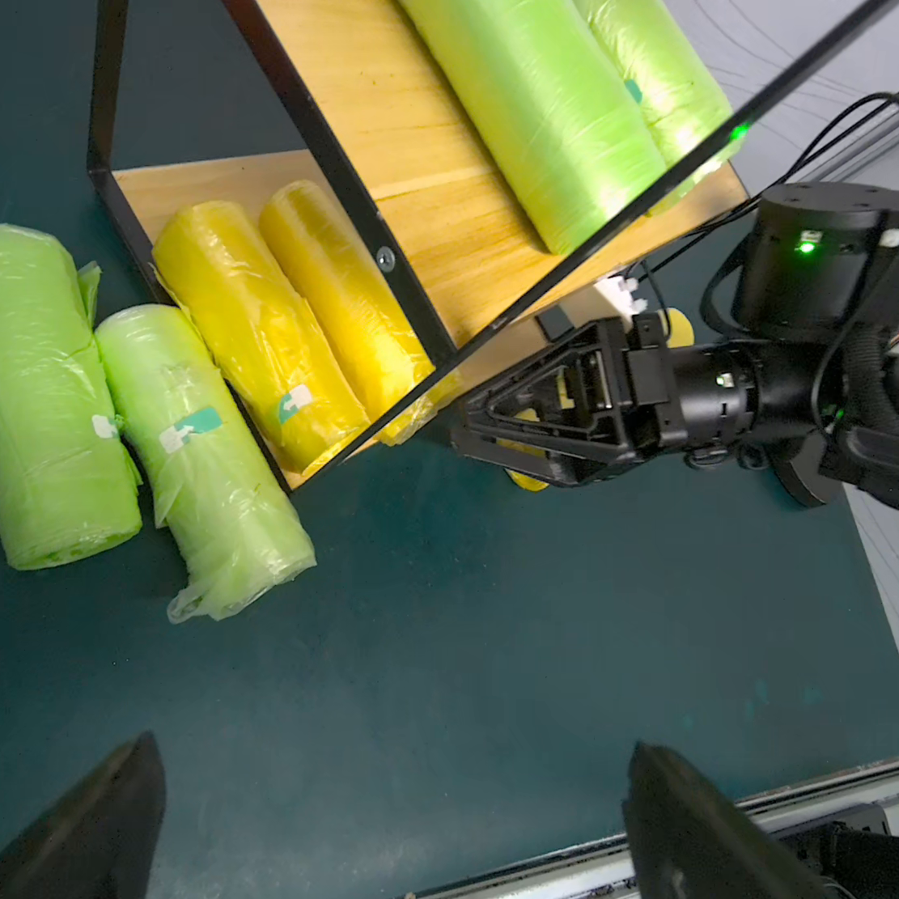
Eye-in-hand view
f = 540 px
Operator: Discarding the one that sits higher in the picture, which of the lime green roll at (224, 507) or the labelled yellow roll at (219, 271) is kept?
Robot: The lime green roll.
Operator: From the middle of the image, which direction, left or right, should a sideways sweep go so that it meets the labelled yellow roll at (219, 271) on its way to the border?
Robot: Left.
